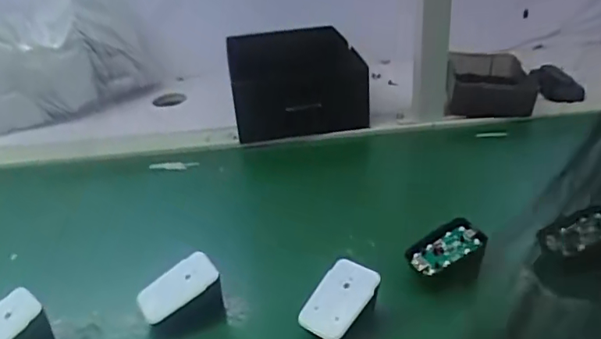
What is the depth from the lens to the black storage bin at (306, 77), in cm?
78.2
